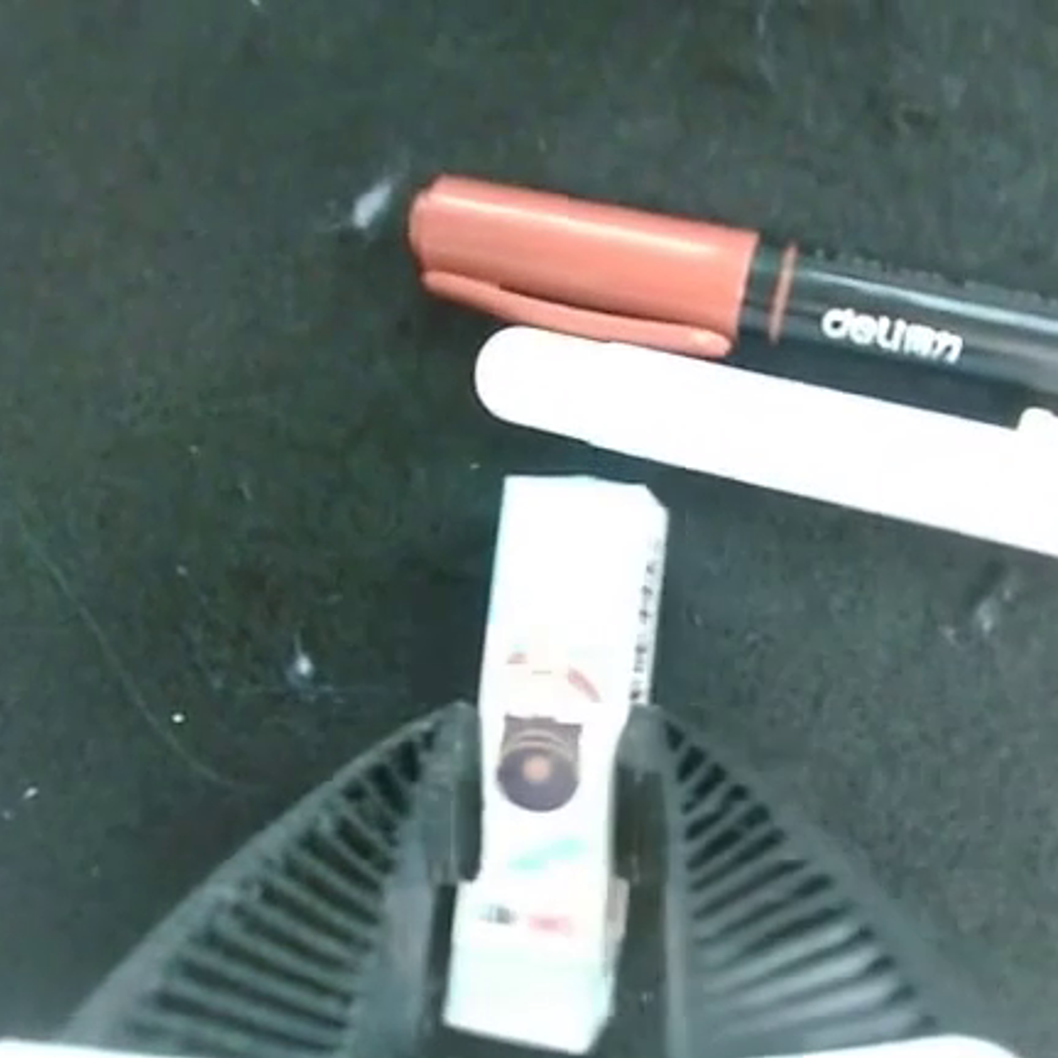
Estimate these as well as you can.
**how long is the small white eraser
[A] 6.4 centimetres
[B] 13.0 centimetres**
A

**The small white eraser — how wide is it in reality? I need it in centimeters.**
1.5 centimetres.

**Guess how far the small white eraser is from the lens.
[A] 19.4 centimetres
[B] 12.9 centimetres
[C] 8.6 centimetres
[D] 5.7 centimetres**
B

**the depth at the white pen @ (887,464)?
[A] 12.8 centimetres
[B] 25.2 centimetres**
A

